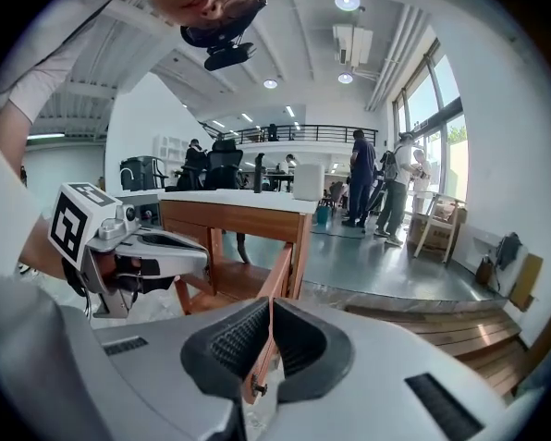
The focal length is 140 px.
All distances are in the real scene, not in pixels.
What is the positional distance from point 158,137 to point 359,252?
491.4cm

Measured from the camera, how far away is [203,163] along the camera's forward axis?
6.487 ft

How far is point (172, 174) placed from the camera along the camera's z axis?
3426mm

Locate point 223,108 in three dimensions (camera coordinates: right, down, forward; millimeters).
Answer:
(-3078, -6720, 6768)

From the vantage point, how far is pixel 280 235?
0.342 meters

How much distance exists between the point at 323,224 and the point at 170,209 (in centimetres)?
241.9

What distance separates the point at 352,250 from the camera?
1.392 meters

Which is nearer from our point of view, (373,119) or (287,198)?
(287,198)

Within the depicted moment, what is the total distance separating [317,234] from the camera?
1876 millimetres

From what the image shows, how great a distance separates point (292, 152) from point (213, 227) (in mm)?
7214

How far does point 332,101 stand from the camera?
5.523 metres

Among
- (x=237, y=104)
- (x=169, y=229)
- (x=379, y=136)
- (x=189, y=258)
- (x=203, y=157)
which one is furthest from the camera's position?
(x=237, y=104)

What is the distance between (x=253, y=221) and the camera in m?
0.362

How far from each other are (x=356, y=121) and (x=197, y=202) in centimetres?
818.7

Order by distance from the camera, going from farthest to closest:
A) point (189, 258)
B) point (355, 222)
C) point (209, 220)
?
point (355, 222), point (209, 220), point (189, 258)

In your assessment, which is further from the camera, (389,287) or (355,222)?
(355,222)

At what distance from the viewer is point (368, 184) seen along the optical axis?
221.3 cm

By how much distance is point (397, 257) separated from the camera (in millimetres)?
1255

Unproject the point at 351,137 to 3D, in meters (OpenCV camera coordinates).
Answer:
(3.712, -4.070, 5.767)

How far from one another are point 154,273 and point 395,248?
7.367 feet

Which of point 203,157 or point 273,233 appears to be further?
point 203,157

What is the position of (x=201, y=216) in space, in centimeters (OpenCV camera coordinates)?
(-24.6, -1.3, 42.8)

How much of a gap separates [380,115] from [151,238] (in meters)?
8.317
